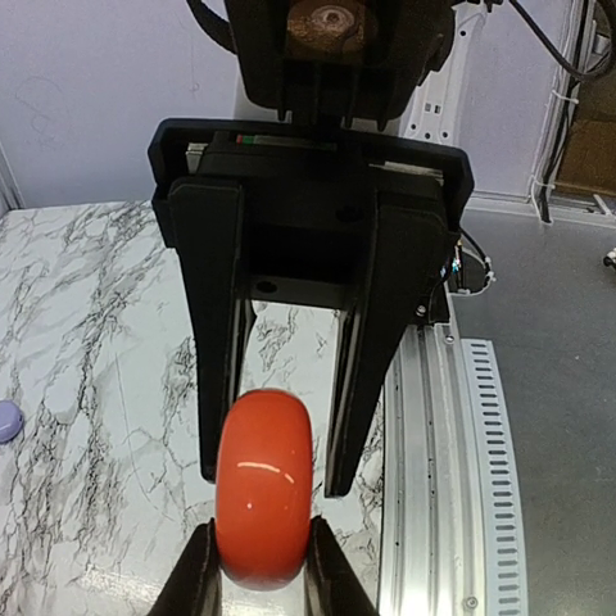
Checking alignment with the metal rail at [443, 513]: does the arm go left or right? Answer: Right.
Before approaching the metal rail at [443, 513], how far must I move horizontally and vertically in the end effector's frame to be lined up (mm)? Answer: Right 155 millimeters, down 196 millimeters.
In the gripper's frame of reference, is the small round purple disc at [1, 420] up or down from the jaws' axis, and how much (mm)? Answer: Down 180 millimeters.
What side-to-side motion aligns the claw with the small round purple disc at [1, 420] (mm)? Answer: Left 276 millimeters.
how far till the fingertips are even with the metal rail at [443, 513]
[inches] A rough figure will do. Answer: About 6 inches.
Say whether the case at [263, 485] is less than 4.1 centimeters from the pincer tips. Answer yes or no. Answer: Yes.
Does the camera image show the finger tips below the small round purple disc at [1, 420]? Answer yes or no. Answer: Yes.
